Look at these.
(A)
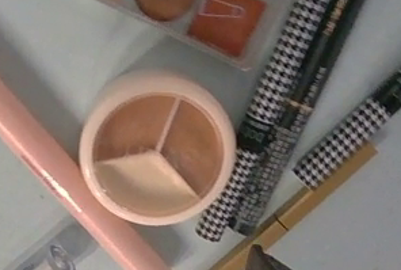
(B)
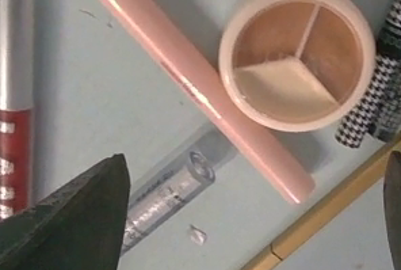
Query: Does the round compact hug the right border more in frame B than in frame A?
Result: yes
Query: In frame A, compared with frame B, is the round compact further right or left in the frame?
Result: left
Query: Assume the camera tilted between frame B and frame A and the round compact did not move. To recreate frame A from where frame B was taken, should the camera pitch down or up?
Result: up
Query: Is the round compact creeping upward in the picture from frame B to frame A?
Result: no
